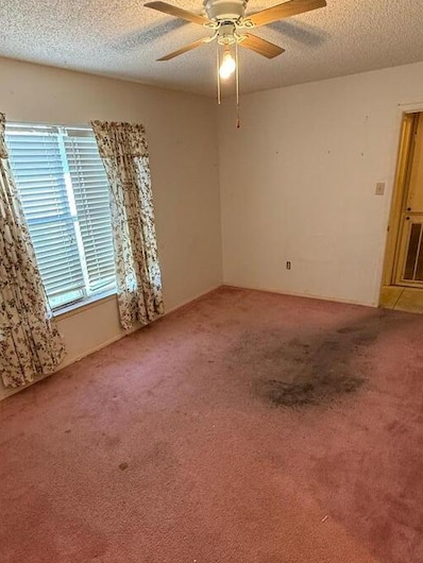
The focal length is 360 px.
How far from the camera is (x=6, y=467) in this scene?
2.01 m

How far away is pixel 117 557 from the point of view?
1.47m

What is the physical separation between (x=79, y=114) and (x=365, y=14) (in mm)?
2166

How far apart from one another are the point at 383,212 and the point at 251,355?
210 centimetres

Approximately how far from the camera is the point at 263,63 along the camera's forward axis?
3157mm

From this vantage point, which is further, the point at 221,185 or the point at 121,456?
the point at 221,185

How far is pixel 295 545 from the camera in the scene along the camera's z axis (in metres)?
1.50

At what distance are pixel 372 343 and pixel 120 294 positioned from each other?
7.96 feet

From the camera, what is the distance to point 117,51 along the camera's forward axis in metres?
2.65

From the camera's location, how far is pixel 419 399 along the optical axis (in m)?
2.46

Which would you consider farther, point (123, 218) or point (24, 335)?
point (123, 218)

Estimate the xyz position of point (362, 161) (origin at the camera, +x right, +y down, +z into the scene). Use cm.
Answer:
(156, -121, 393)

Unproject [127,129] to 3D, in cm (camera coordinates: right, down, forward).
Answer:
(-78, -137, 344)

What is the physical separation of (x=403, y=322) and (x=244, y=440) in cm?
239

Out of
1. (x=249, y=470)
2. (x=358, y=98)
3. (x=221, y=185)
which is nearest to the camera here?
(x=249, y=470)

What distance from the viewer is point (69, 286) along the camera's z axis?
10.5ft

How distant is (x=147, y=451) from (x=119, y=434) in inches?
10.3

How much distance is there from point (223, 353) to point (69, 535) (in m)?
1.92

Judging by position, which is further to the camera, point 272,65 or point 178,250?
point 178,250

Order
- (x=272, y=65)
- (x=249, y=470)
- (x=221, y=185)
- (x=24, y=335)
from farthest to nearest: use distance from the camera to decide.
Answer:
1. (x=221, y=185)
2. (x=272, y=65)
3. (x=24, y=335)
4. (x=249, y=470)

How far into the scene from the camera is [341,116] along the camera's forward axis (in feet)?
12.9

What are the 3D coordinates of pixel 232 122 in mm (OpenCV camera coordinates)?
(239, -1899, 4619)

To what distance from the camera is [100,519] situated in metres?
1.65
